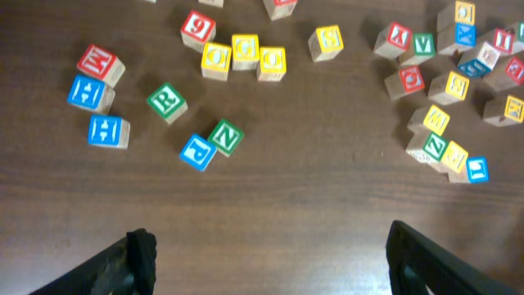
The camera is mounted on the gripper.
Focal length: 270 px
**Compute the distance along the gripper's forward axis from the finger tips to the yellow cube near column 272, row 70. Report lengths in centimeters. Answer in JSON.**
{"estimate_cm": 24.6}

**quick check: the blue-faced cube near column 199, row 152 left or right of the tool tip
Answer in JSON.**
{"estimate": "left"}

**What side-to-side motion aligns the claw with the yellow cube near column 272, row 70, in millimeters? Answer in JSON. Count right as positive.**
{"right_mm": 12}

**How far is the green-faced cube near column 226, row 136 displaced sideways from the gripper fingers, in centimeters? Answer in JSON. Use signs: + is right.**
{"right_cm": -3.9}

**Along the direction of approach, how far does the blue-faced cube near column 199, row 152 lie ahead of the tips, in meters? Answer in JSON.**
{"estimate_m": 0.185}

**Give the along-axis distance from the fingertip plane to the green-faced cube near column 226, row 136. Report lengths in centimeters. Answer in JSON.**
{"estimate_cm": 19.8}

